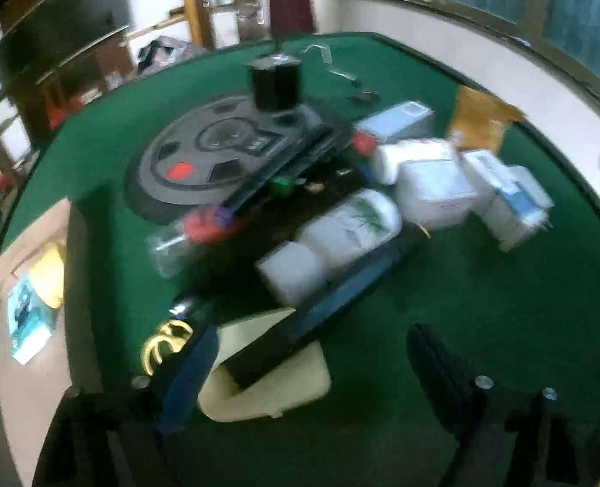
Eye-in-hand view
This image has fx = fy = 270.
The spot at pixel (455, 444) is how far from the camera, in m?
0.09 meters.
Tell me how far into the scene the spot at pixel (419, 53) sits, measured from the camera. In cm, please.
43 centimeters.
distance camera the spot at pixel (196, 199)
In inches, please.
8 inches.
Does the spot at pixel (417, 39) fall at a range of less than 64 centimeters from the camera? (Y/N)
N.
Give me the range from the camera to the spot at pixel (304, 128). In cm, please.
25 centimeters.
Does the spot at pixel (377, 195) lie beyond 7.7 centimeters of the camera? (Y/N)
Y.
